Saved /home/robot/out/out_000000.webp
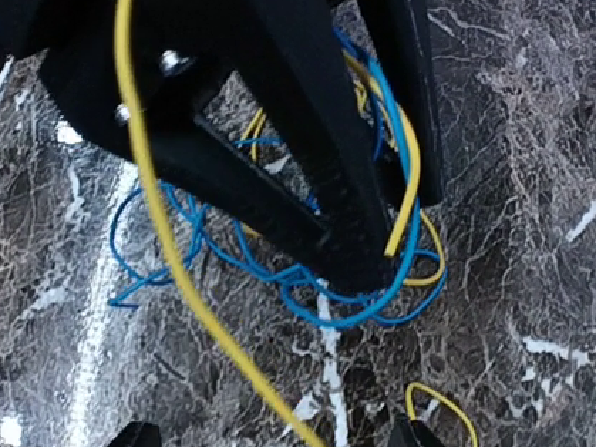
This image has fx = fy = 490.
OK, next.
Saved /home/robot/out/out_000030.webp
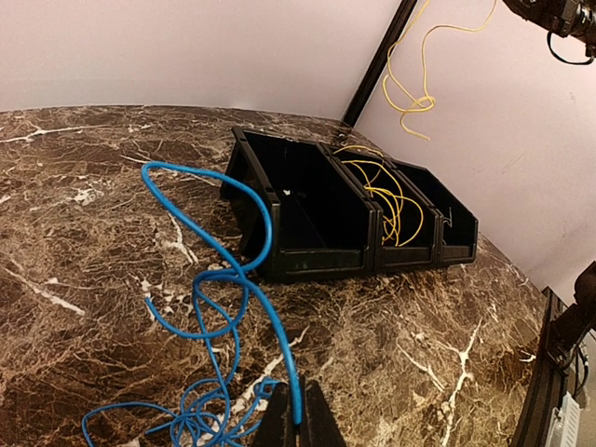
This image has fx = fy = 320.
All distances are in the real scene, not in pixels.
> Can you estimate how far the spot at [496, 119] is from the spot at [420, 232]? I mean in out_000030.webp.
roughly 47.8 centimeters
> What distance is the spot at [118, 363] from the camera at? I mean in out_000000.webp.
roughly 19.5 centimeters
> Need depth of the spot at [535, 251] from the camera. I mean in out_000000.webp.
roughly 21.2 centimeters
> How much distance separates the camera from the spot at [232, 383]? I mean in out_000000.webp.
roughly 19.6 centimeters
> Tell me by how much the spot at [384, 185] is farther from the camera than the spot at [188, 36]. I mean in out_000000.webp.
roughly 4.4 centimeters
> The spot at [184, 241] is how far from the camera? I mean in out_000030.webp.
roughly 29.4 centimeters
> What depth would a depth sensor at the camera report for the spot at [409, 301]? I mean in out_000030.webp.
roughly 35.3 centimeters
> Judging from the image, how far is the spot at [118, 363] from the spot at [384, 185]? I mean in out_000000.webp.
roughly 14.3 centimeters
